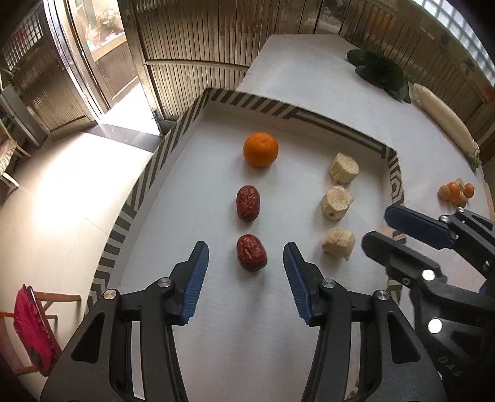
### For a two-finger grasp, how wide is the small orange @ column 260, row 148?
31 mm

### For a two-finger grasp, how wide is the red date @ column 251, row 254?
20 mm

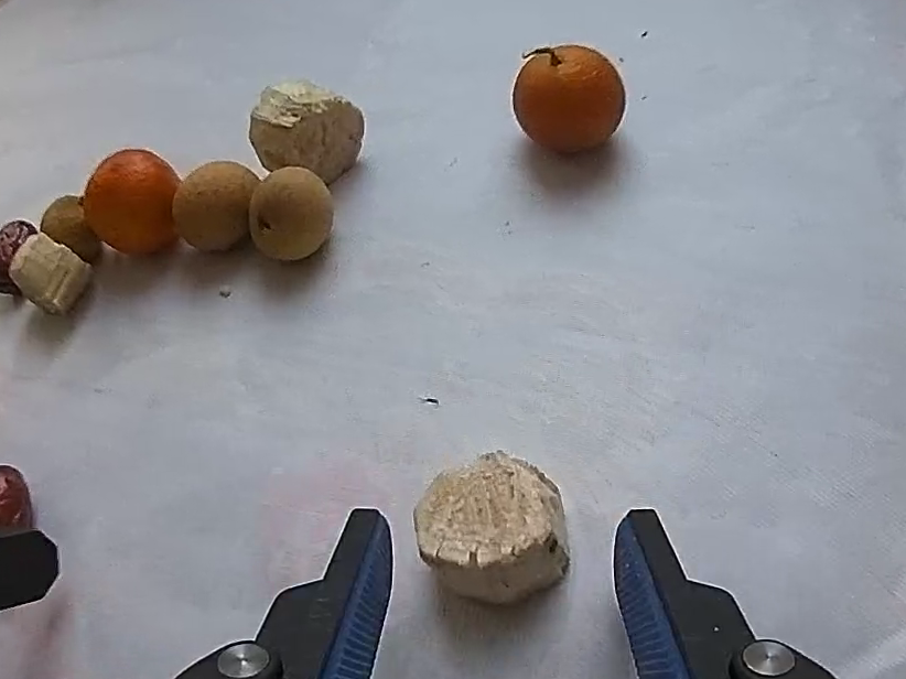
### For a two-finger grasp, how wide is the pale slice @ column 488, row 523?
28 mm

